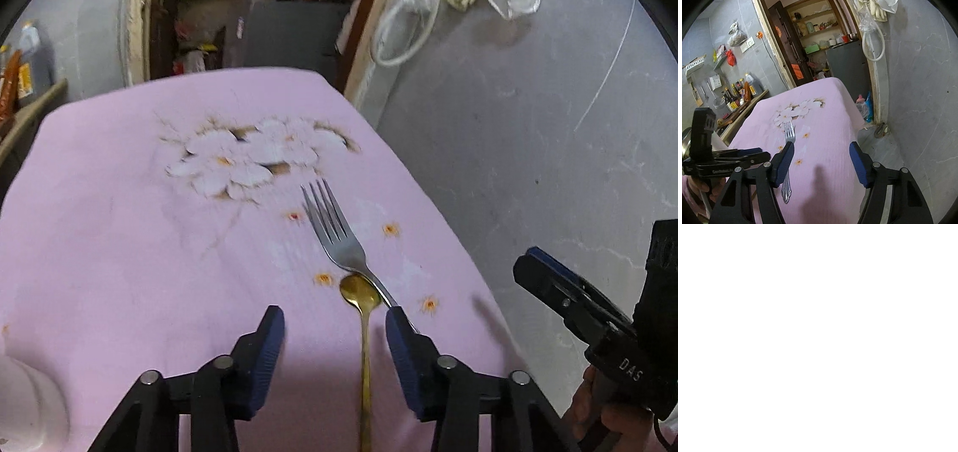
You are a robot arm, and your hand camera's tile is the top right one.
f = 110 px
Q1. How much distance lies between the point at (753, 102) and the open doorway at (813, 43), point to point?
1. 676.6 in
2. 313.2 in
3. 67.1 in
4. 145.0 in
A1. 3

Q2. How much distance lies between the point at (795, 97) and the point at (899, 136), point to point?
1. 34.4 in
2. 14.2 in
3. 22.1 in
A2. 1

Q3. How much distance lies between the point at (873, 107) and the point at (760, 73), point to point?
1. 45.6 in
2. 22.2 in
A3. 1

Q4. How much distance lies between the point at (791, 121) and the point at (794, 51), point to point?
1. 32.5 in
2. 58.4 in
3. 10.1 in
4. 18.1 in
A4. 2

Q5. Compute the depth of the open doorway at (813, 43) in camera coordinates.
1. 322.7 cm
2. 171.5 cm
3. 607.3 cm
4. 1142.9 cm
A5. 2

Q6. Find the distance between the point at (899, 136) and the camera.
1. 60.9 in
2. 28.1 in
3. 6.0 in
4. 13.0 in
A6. 2

